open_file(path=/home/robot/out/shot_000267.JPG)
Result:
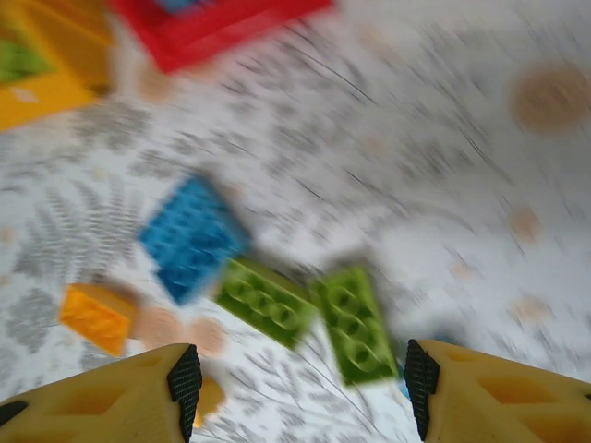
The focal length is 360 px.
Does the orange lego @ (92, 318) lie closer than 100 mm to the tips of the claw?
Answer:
no
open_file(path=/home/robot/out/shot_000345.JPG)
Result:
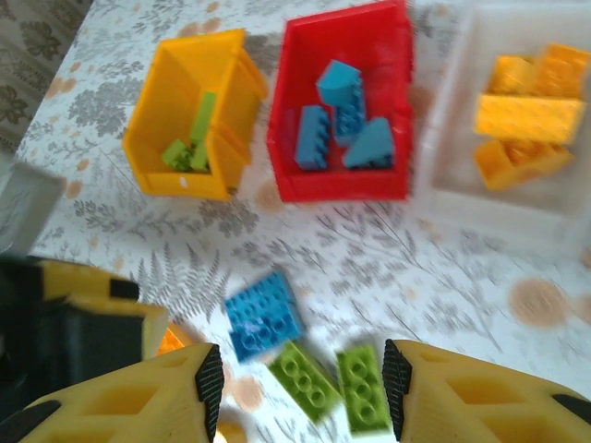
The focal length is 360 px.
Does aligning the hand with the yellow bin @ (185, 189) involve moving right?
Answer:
no
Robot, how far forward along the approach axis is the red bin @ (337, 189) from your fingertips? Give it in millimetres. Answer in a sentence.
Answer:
Measured along the approach axis, the fingertips are short of the red bin @ (337, 189) by 238 mm.
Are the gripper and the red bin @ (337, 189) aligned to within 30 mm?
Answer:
no
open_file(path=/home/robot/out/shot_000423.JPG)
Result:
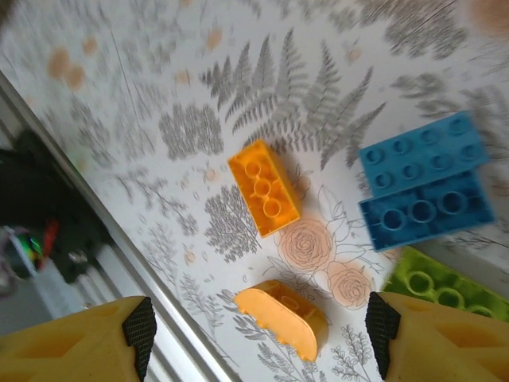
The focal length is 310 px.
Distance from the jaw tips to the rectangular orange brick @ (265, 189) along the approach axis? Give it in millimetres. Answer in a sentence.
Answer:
The approach depth from the fingertips to the rectangular orange brick @ (265, 189) is about 131 mm.
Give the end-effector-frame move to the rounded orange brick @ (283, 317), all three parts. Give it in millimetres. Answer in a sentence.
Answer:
The displacement from the fingertips to the rounded orange brick @ (283, 317) in the end-effector frame is 16 mm right, 82 mm down and 73 mm forward.
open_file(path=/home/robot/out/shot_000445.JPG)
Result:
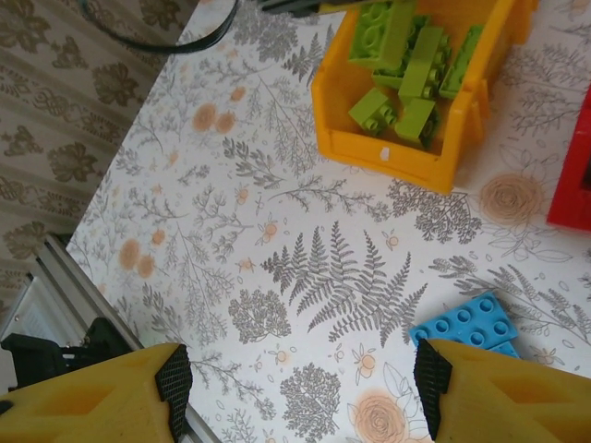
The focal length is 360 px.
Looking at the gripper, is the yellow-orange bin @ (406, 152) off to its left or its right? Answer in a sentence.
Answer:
For alignment with the yellow-orange bin @ (406, 152), the direction of travel is right.
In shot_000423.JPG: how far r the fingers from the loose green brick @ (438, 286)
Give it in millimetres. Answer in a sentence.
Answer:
From the end effector fingertips to the loose green brick @ (438, 286) it is 130 mm.
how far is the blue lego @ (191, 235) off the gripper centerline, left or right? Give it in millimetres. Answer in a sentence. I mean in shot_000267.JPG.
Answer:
Measured left/right from the fingertips, the blue lego @ (191, 235) sits 71 mm left.
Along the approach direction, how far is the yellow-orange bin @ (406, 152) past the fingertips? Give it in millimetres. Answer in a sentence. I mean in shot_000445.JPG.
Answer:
The remaining forward travel before the fingers are even with the yellow-orange bin @ (406, 152) is 195 mm.
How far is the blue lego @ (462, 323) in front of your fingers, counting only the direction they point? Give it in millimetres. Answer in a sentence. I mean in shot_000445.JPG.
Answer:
Along the tool axis, the blue lego @ (462, 323) sits beyond the tool tip by 120 mm.
